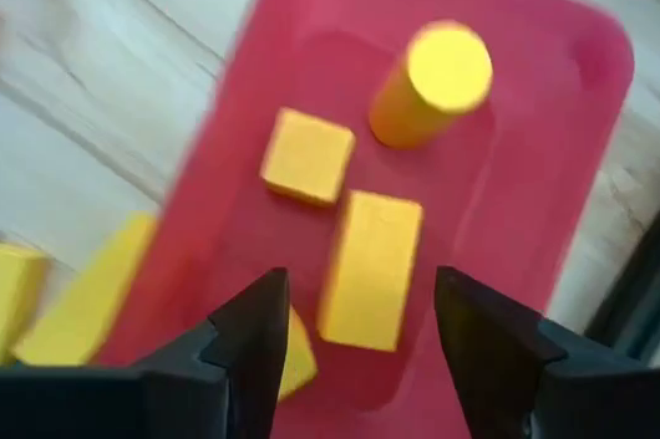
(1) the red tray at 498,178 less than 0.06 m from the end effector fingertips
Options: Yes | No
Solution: No
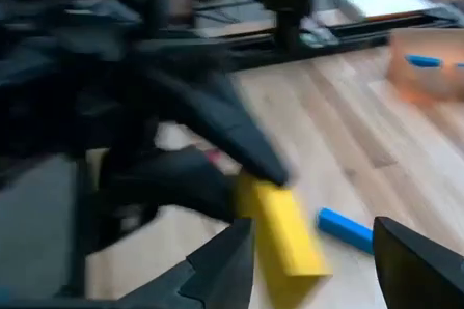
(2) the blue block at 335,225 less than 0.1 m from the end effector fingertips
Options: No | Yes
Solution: No
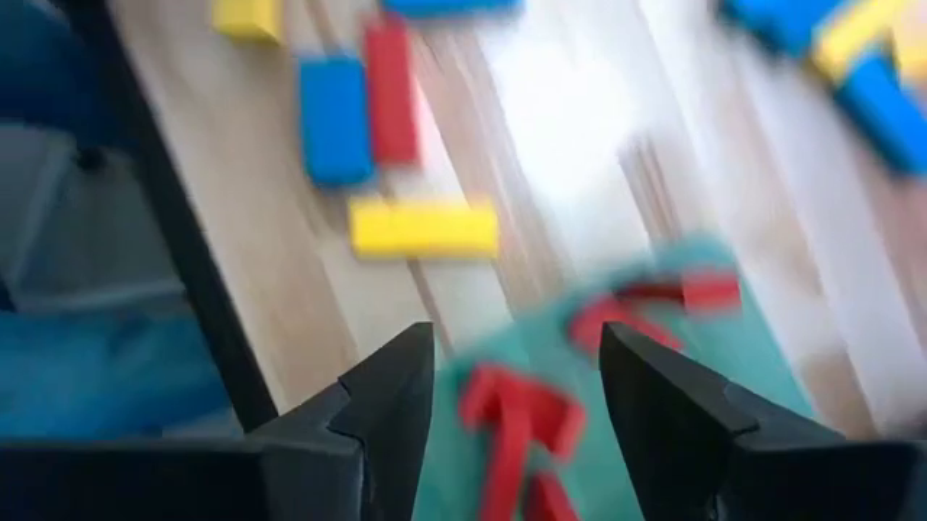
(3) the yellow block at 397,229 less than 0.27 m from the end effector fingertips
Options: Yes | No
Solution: Yes
